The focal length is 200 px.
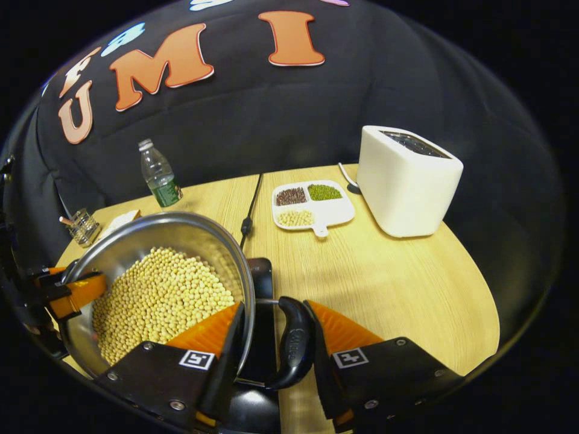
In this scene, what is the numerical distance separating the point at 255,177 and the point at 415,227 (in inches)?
17.33

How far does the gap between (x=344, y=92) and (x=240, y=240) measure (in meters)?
0.54

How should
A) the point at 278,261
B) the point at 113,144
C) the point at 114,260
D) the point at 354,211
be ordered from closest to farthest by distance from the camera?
1. the point at 114,260
2. the point at 278,261
3. the point at 354,211
4. the point at 113,144

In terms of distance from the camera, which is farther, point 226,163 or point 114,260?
point 226,163

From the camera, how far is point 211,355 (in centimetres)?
6.0

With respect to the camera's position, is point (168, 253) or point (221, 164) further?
point (221, 164)

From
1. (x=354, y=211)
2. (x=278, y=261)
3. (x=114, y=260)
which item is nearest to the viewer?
(x=114, y=260)

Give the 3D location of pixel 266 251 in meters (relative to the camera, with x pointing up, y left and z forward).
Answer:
(-0.065, 0.038, 0.326)

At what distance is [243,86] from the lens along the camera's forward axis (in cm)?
43.0

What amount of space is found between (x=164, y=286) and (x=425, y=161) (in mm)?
376

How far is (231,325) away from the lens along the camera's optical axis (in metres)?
0.10

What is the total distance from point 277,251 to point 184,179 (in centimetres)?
51.8

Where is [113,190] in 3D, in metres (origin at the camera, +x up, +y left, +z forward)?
(0.164, 0.758, 0.603)

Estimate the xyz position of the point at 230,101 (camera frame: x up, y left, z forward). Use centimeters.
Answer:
(38.0, 15.2, 45.9)

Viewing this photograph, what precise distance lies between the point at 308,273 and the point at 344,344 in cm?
20.8

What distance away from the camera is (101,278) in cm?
15.6

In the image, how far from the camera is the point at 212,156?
0.58 meters

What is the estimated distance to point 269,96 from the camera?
46.4 centimetres

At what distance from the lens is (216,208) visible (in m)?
0.45

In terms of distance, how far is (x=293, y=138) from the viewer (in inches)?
22.38

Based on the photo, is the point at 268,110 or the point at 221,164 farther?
the point at 221,164

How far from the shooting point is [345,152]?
23.96 inches

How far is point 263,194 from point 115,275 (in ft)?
1.24
